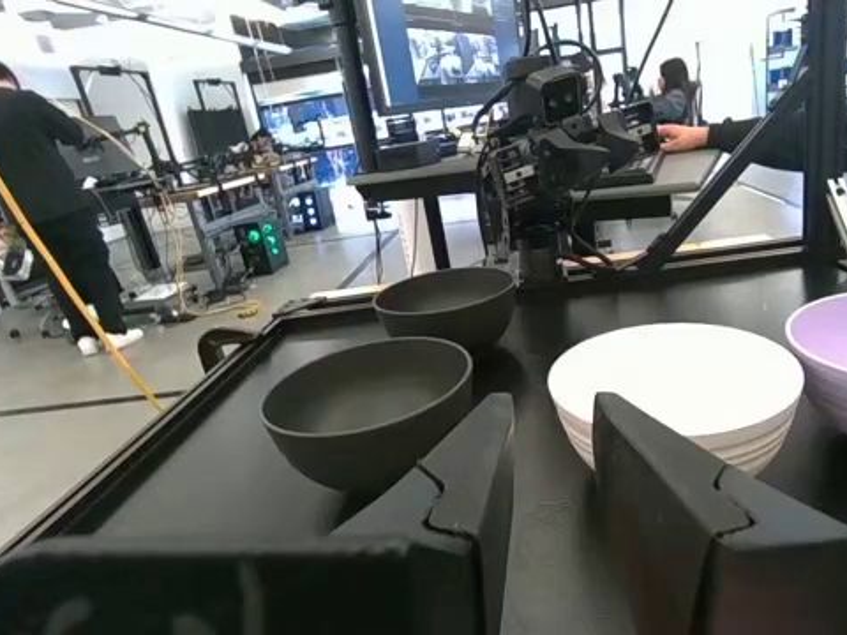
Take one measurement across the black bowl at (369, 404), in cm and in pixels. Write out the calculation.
True size: about 14.6 cm
Edge pixels: (291, 463), (461, 349)
Apparent size = sqrt((461 - 291)^2 + (463 - 349)^2) = 205 px
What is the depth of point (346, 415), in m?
0.463
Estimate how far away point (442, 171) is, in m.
1.275
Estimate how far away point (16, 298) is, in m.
4.206
